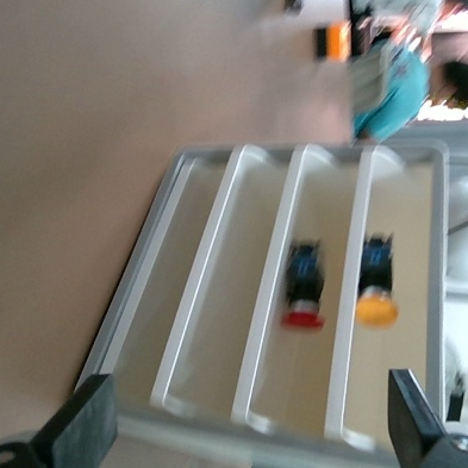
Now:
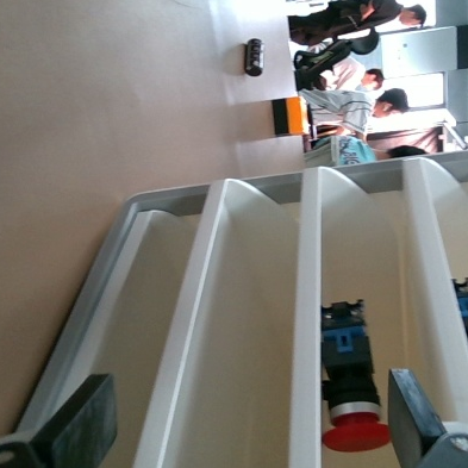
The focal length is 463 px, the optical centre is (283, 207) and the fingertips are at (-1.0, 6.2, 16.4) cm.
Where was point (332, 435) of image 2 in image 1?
[286, 322]
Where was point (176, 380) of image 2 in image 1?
[198, 282]
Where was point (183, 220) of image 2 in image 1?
[214, 172]
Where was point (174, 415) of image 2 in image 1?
[196, 301]
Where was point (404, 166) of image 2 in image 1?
[362, 153]
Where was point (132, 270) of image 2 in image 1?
[178, 207]
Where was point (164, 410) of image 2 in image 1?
[191, 298]
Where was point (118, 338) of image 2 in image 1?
[167, 253]
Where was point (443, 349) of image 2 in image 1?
[343, 283]
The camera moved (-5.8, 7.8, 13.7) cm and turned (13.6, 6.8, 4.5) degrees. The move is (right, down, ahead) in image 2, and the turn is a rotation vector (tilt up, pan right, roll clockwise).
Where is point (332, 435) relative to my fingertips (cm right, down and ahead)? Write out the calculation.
In image 1: (286, 322)
Lens distortion: small
With the camera's turn undone = (286, 322) rotated by (-13.6, -6.8, -4.5) degrees = (243, 451)
Shift in x = 243 - 332 = -89 px
Pixels from centre = 243 - 283 = -40 px
Depth = (focal length * move right - pixels from centre * move ahead) / shift = (463 * (-5.8) - (-40) * 13.7) / (-89) = (-2685.4 - (-548)) / (-89) = -2137.4 / (-89) = 24.0 cm
Right of the camera = (x - centre x) * depth / focal length = (332 - 283) * 24.0 / 463 = 2.5 cm
Down from the camera = (y - centre y) * depth / focal length = (435 - 207) * 24.0 / 463 = 11.8 cm
From the fingertips = (right, down, depth) - fingertips = (2.5, 11.8, 24.0) - (-1.0, 6.2, 16.4) = (3.5, 5.6, 7.6) cm
Between the fingers? no
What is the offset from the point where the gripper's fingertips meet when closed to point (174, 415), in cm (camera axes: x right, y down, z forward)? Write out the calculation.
In image 1: (196, 301)
Lens distortion: small
With the camera's turn undone = (196, 301) rotated by (-13.6, -6.8, -4.5) degrees = (140, 439)
Shift in x = 140 - 174 = -34 px
Pixels from centre = 140 - 283 = -143 px
Depth = (focal length * move right - pixels from centre * move ahead) / shift = (463 * (-5.8) - (-143) * 13.7) / (-34) = (-2685.4 - (-1959.1)) / (-34) = -726.3 / (-34) = 21.4 cm
Right of the camera = (x - centre x) * depth / focal length = (174 - 283) * 21.4 / 463 = -5.0 cm
Down from the camera = (y - centre y) * depth / focal length = (415 - 207) * 21.4 / 463 = 9.6 cm
From the fingertips = (right, down, depth) - fingertips = (-5.0, 9.6, 21.4) - (-1.0, 6.2, 16.4) = (-4.0, 3.4, 5.0) cm
Between the fingers? no
